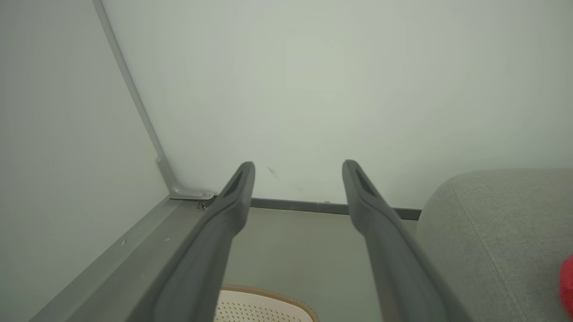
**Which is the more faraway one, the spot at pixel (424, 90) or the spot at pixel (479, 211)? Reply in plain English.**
Farther: the spot at pixel (424, 90)

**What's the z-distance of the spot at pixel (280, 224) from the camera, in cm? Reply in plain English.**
The spot at pixel (280, 224) sits about 89.6 centimeters away.

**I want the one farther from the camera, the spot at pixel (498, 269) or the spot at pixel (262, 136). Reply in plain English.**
The spot at pixel (262, 136), I'd say.

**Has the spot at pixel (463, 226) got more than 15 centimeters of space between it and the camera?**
Yes

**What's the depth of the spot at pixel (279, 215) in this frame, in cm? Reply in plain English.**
It's roughly 93.8 centimeters from the lens.

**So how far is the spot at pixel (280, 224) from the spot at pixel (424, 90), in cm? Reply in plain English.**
I get 65.4 centimeters.

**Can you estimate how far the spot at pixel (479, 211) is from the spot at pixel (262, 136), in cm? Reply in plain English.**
roughly 63.8 centimeters

